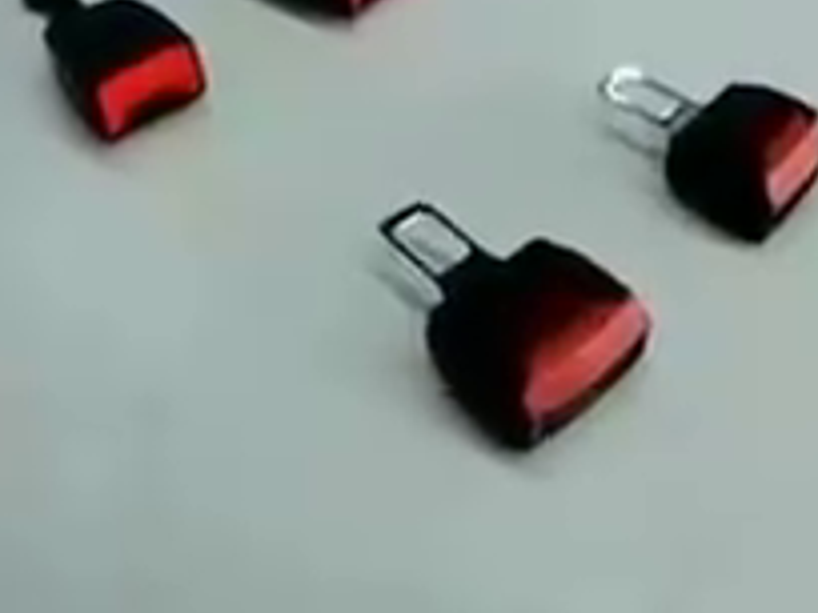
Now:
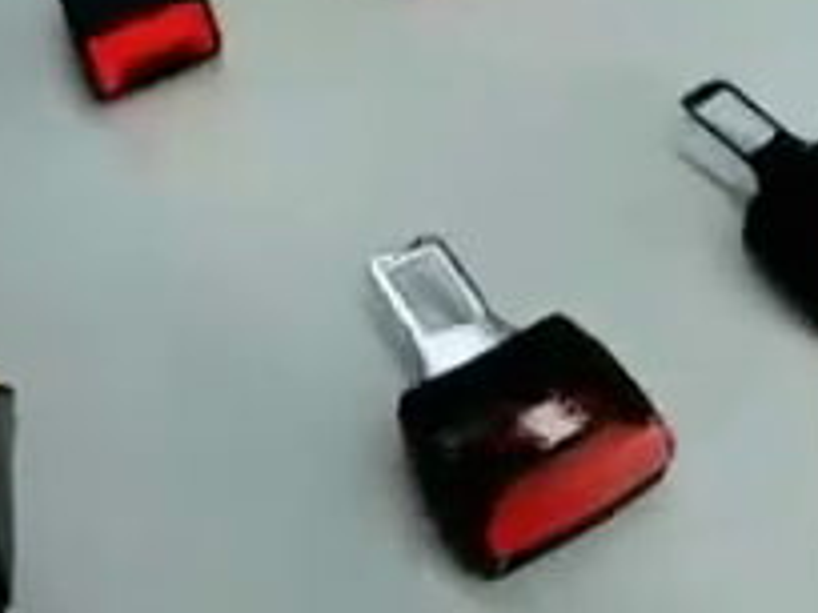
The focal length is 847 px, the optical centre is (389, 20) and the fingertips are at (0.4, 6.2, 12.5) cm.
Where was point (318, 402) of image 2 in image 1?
[345, 342]
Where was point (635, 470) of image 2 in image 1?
[626, 344]
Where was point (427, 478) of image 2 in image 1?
[456, 382]
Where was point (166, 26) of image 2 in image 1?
[159, 69]
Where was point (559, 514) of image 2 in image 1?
[578, 382]
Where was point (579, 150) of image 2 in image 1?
[520, 133]
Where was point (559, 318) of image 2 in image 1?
[541, 241]
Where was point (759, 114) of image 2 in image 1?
[664, 90]
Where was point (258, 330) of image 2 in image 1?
[286, 295]
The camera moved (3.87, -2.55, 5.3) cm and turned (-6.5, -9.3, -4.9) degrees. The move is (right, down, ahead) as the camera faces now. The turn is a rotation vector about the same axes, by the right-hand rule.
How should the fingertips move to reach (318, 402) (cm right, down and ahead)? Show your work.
In image 1: (345, 342)
Lens distortion: large, but it has little effect on this depth
With the camera's turn undone = (345, 342) rotated by (6.5, 9.3, 4.9) degrees = (459, 238)
Shift in y = 238 - 402 = -164 px
Pixels from centre = 238 - 20 = 218 px
Depth = (focal length × move down - pixels from centre × move ahead) / shift = (847 × (-2.55) - 218 × 5.3) / (-164) = (-2159.85 - 1155.4) / (-164) = -3315.25 / (-164) = 20.2 cm
Right of the camera ≈ -1.8 cm
Down from the camera ≈ 9.9 cm
Offset = (right, down, depth) - fingertips = (-1.8, 9.9, 20.2) - (0.4, 6.2, 12.5) = (-2.2, 3.7, 7.7) cm
Would closing now pinch that exact spot? no
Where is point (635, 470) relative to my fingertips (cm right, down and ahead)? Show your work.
In image 1: (626, 344)
Lens distortion: too large to triangulate
Depth ≈ 15.4 cm
Right of the camera ≈ 5.1 cm
Down from the camera ≈ 9.5 cm
Offset = (right, down, depth) - fingertips = (5.1, 9.5, 15.4) - (0.4, 6.2, 12.5) = (4.7, 3.3, 2.9) cm
Would closing now pinch that exact spot? no
